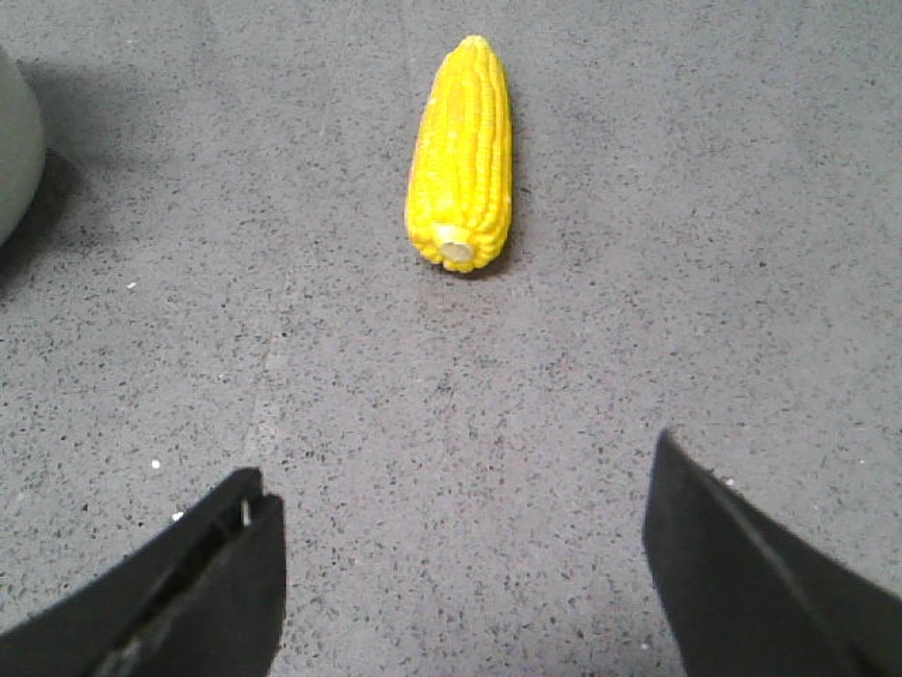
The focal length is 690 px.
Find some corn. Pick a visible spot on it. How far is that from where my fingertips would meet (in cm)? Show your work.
Where the fingertips would meet: pixel (464, 512), depth ~ 11.7 cm
Corn: pixel (458, 189), depth ~ 32.5 cm
Forward = object depth - fingertip depth = 32.5 - 11.7 = 20.8 cm
Right of the fingertips ~ 0.3 cm
Down from the fingertips ~ -9.4 cm
Distance = sqrt(forward**2 + right**2 + down**2) = sqrt(20.8**2 + 0.3**2 + (-9.4)**2) = 22.8 cm
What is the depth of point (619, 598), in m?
0.254
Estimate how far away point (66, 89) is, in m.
0.469
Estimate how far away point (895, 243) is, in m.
0.349
